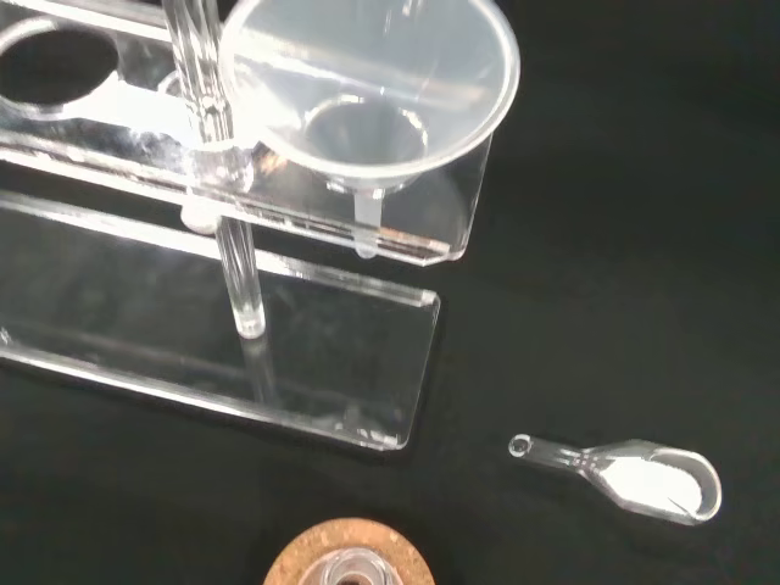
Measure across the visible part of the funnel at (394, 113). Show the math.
Real span ≈ 8.1 cm
Edge pixels: (234, 113), (506, 113)
Span in pixels = 506 − 234 = 272 px
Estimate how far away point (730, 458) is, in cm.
40.0
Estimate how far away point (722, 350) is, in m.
0.43
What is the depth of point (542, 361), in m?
0.42
